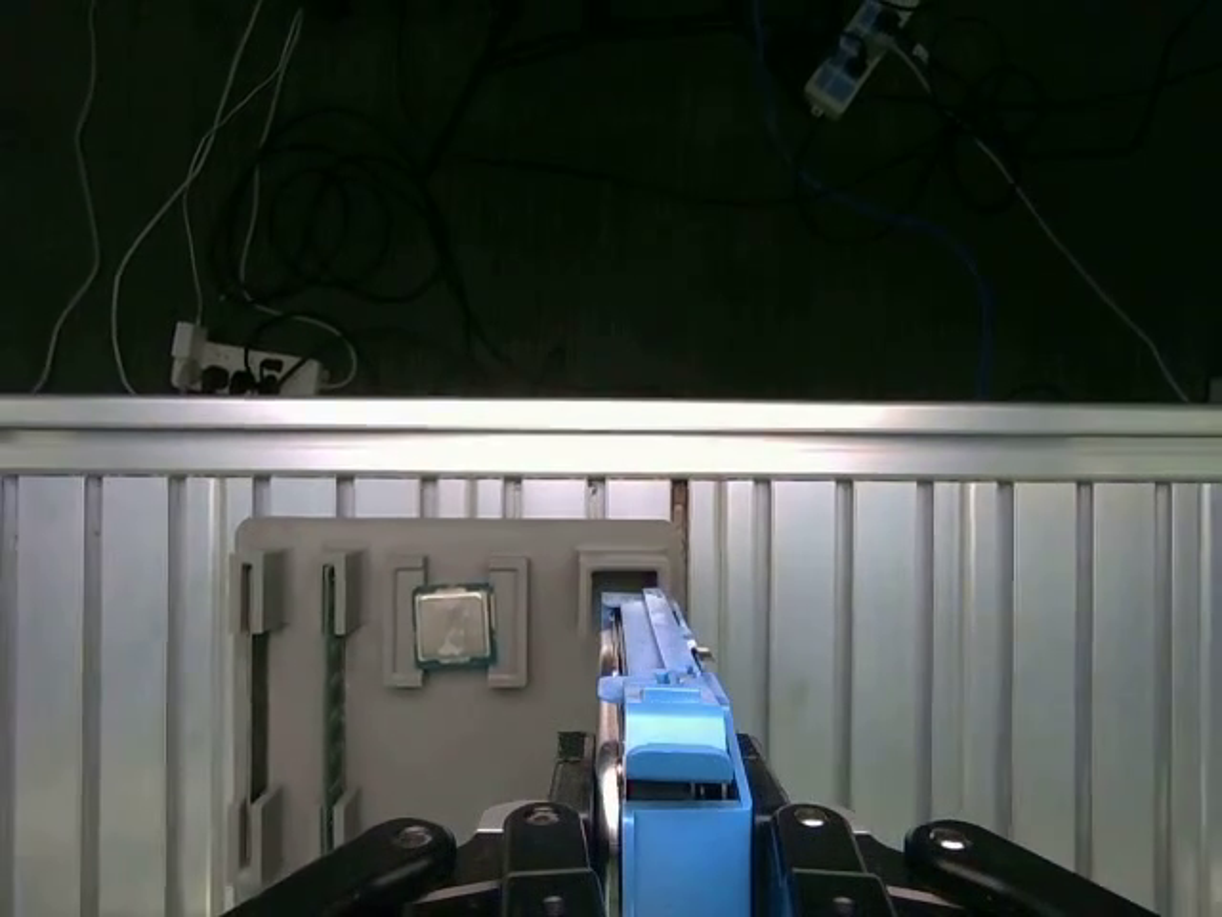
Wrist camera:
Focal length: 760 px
(1) If the processor chip at (x=455, y=627) got shoved away from the disk, would it move to the right from the camera's view?
Solution: No.
(2) If a text caption were centered exactly between the processor chip at (x=455, y=627) and the disk, on which side of the caption would the processor chip at (x=455, y=627) be: left or right?
Solution: Left.
(3) If the two objects were slid sideways until they lined up along the camera's line of sight, which would block the other from view, the processor chip at (x=455, y=627) or the disk?
Solution: The disk.
(4) If they were matching objects, which would take up more pixels in this wrist-camera shot, the disk or the processor chip at (x=455, y=627)?
Solution: The disk.
(5) Would the horizontal pixel coordinate of the centre be smaller than that of the grey holder at (x=384, y=767)?
Solution: No.
